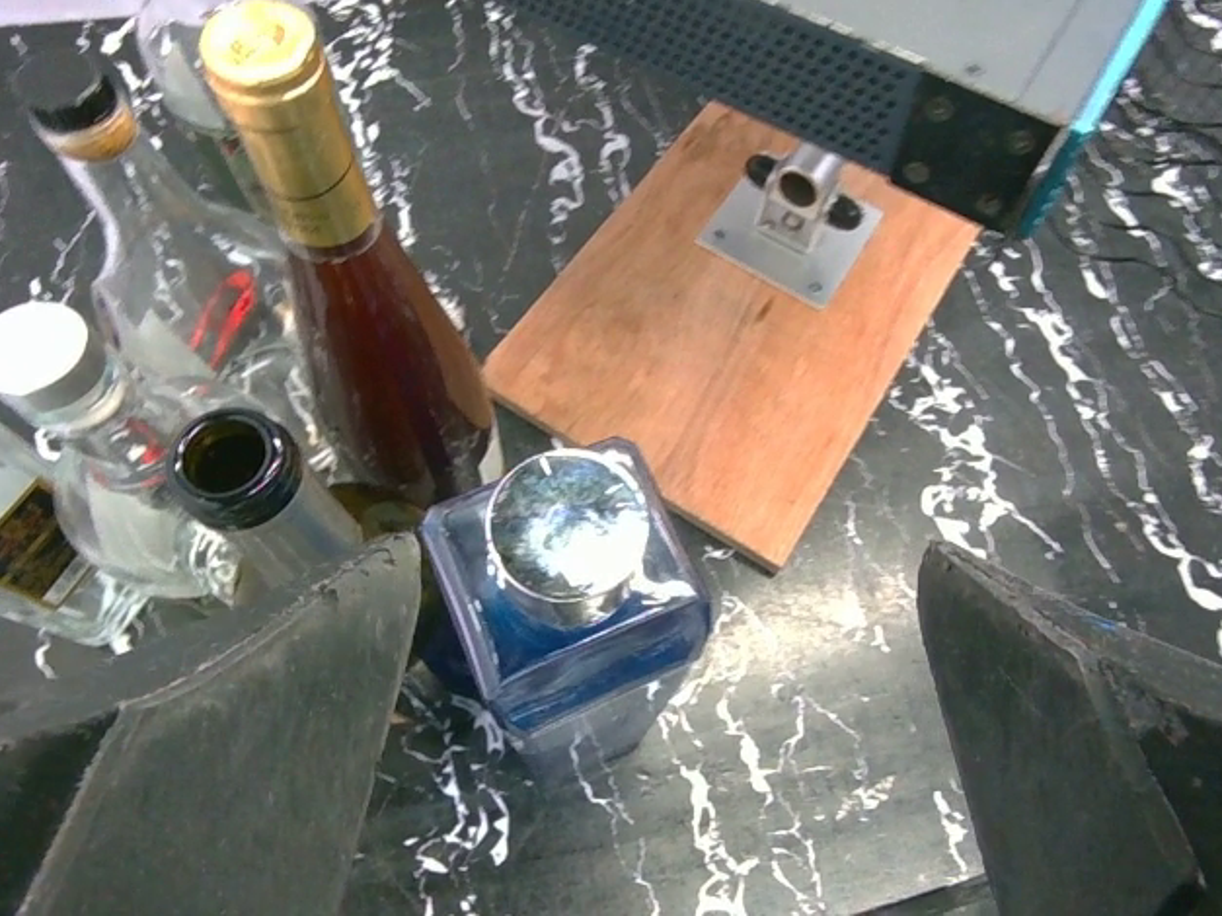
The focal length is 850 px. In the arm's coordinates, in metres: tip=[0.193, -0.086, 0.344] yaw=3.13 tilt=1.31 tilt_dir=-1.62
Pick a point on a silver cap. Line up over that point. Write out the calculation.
Silver cap: pixel (36, 345)
Where the gripper would land: (641, 625)
Gap right in the image ≈ -0.183 m
Gap up in the image ≈ 0.091 m
Image right, in the arm's axes = (cos(yaw), sin(yaw)) = (cos(3.13), sin(3.13)) = (-1.000, 0.012)
Image up, in the arm's axes = (-sin(yaw), cos(yaw)) = (-0.012, -1.000)
Move = gap right · image right + gap up · image up = -0.183 · (-1.000, 0.012) + 0.091 · (-0.012, -1.000) = (0.182, -0.093) m
Goal = tip + move = (0.193, -0.086) + (0.182, -0.093) = (0.375, -0.179) m
Length of the move = √(0.182² + (-0.093)²) = 0.204 m
Already lined up (within 0.02 m)? 0.204 ≥ 0.02, so no
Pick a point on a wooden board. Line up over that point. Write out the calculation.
Wooden board: pixel (661, 351)
Where the gripper would land: (641, 625)
Gap right in the image ≈ 0.030 m
Gap up in the image ≈ 0.240 m
Image right, in the arm's axes = (cos(yaw), sin(yaw)) = (cos(3.13), sin(3.13)) = (-1.000, 0.012)
Image up, in the arm's axes = (-sin(yaw), cos(yaw)) = (-0.012, -1.000)
Move = gap right · image right + gap up · image up = 0.030 · (-1.000, 0.012) + 0.240 · (-0.012, -1.000) = (-0.033, -0.240) m
Goal = tip + move = (0.193, -0.086) + (-0.033, -0.240) = (0.160, -0.326) m
Length of the move = √((-0.033)² + (-0.240)²) = 0.242 m
Already lined up (within 0.02 m)? 0.242 ≥ 0.02, so no
